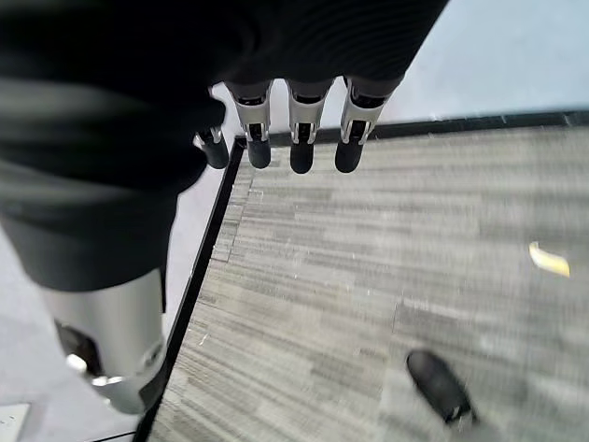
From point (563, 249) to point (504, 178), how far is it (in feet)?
0.533

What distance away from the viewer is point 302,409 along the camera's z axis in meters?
0.650

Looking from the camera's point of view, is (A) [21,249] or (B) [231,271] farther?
(B) [231,271]

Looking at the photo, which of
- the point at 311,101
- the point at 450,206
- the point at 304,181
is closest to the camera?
the point at 311,101

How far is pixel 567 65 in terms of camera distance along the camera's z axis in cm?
48.7

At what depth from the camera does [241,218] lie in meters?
0.899

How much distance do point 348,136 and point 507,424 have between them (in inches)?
24.66

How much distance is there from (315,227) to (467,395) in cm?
46.3

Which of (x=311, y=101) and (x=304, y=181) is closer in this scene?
(x=311, y=101)

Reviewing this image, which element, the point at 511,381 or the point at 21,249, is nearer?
the point at 21,249

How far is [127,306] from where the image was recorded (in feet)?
0.227

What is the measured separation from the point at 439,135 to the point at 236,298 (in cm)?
65.1

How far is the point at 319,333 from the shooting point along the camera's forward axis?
0.688m

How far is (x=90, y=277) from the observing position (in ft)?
0.196

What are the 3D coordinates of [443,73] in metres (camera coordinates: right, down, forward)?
(0.266, -0.263, 0.557)

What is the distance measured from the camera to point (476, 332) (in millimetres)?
564

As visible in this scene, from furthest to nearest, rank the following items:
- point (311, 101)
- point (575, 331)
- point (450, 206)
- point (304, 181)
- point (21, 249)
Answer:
point (304, 181) → point (450, 206) → point (575, 331) → point (311, 101) → point (21, 249)

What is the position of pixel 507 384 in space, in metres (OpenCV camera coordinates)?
(0.371, 0.285, 0.521)

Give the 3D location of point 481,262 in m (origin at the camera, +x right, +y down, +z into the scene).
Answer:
(0.362, 0.081, 0.592)

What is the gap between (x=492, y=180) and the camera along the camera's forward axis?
2.047 feet

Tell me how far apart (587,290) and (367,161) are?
480 mm

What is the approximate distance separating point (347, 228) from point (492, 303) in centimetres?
32.2

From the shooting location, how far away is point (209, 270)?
895 mm
